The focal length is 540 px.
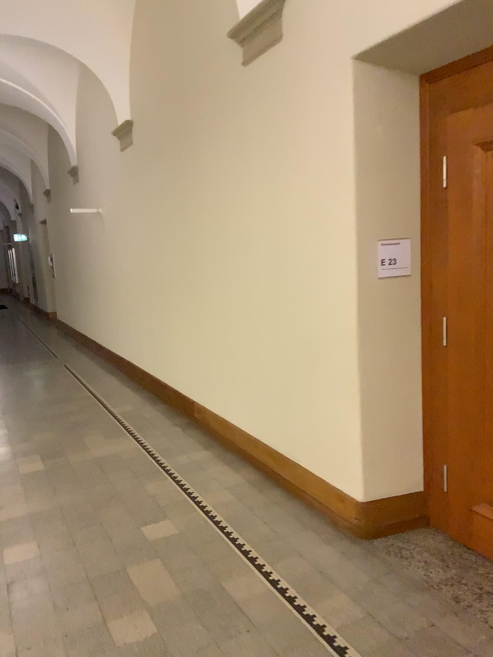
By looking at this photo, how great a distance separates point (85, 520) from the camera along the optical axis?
3.56 metres

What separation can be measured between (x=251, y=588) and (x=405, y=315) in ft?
5.63

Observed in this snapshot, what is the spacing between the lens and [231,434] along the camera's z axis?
467 centimetres

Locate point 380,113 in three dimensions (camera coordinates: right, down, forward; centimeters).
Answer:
(73, -114, 296)

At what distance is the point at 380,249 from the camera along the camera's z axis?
10.0 ft

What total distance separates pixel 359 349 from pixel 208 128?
247 centimetres

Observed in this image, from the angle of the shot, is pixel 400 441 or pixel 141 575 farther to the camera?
pixel 400 441

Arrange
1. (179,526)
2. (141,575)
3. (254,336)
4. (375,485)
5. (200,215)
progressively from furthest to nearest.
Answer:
(200,215) → (254,336) → (179,526) → (375,485) → (141,575)

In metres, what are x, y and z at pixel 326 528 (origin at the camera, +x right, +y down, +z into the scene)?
(0.49, 1.27, 3.32)

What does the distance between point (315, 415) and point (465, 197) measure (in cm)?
160

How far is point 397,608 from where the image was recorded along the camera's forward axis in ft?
8.47

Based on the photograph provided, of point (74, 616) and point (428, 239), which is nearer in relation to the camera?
point (74, 616)

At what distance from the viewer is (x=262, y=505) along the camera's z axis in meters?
3.67

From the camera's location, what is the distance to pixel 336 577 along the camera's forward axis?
284cm

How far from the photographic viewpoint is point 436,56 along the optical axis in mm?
2729

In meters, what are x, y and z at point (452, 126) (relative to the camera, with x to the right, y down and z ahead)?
(1.07, -1.01, 2.82)

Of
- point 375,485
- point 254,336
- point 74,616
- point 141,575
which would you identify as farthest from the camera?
point 254,336

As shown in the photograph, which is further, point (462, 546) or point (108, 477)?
point (108, 477)

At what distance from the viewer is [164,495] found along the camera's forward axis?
3879 mm

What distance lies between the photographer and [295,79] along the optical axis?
3.32 metres

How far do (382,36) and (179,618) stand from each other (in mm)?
2932

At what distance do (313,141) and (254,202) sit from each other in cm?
84

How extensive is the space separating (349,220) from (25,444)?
3581 mm
